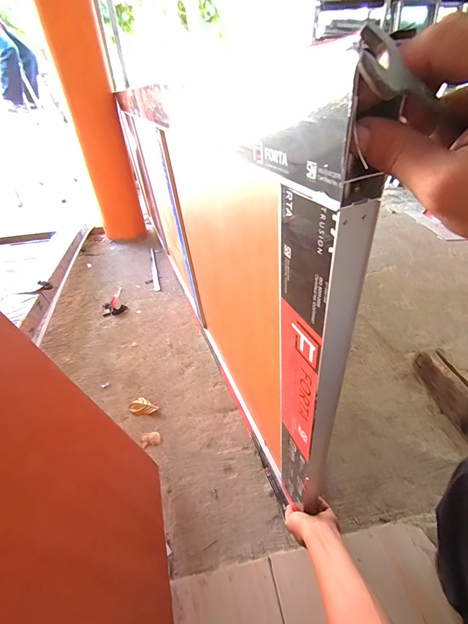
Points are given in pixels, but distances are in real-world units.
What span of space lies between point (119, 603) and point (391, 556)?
0.520 meters

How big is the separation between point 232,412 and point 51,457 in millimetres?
552

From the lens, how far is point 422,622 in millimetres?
509

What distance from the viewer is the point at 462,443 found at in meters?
0.779

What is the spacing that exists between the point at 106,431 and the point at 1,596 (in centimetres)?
26.2

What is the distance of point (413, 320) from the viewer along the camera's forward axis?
1.218m

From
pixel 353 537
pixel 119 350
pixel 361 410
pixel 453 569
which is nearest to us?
pixel 453 569

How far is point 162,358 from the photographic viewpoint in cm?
105.2

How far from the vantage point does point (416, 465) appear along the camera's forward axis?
733 mm

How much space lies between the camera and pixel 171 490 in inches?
27.51

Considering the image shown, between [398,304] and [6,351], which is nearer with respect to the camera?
[6,351]

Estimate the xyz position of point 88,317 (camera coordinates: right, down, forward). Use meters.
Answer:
(-0.632, 0.023, 1.253)

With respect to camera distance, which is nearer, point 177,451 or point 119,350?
point 177,451

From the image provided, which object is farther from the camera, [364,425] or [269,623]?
[364,425]

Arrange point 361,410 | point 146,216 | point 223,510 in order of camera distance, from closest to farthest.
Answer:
point 223,510, point 361,410, point 146,216

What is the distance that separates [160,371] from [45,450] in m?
0.611

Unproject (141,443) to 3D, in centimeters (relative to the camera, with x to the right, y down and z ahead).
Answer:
(-25.3, 36.1, 79.1)

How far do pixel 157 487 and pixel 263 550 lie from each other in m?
0.259

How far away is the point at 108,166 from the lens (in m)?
1.640

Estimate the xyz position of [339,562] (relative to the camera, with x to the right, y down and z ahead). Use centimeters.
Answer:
(15.3, 36.3, 41.8)

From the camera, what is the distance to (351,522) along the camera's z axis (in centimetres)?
63.7

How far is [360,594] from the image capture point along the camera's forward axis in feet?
1.212

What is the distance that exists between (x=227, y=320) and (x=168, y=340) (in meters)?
0.463
